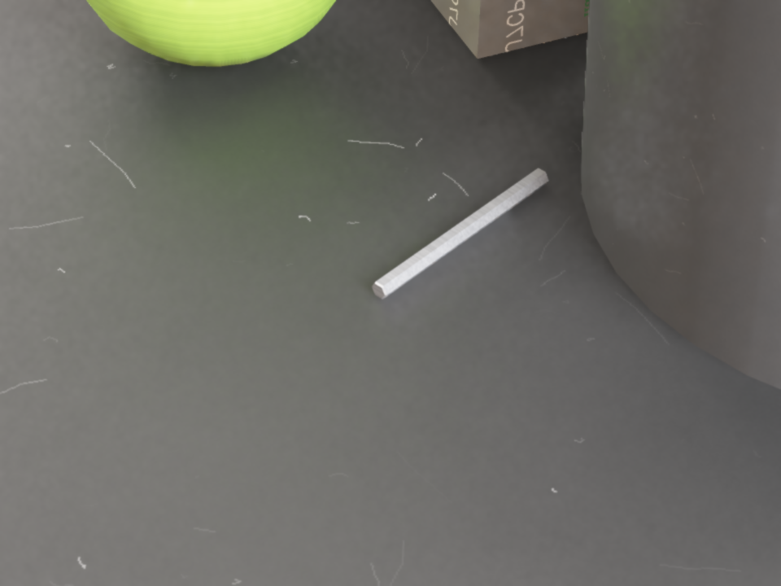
Query: Tell me how far into the scene the spot at pixel x=455, y=23 sits, measured from the camera. In cm, please. No need to be exact.
Result: 82
Query: For the log: distance between the spot at pixel x=455, y=23 and the spot at pixel x=63, y=117 (cm)? No need to be exact.
Result: 12
Query: What's the camera's distance to the spot at pixel x=676, y=253 (cm)? No need to be exact.
Result: 71
